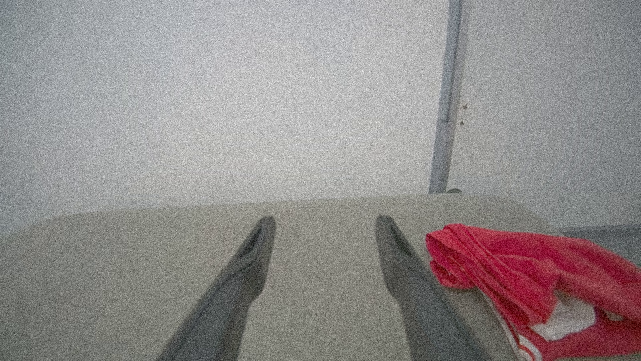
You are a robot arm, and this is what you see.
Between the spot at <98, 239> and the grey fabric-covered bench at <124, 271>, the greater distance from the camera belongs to the spot at <98, 239>.
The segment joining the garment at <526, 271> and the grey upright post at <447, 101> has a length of 43.4 cm.
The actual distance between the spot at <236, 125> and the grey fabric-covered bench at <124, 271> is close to 37.3 cm.
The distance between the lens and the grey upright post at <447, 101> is 55.3 cm.
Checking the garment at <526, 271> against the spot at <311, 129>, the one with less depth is the garment at <526, 271>.
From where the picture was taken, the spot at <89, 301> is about 29.0 cm away.
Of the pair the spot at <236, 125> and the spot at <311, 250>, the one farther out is the spot at <236, 125>.
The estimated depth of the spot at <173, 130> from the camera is 59.9 cm.
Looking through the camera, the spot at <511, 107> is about 55.4 cm away.
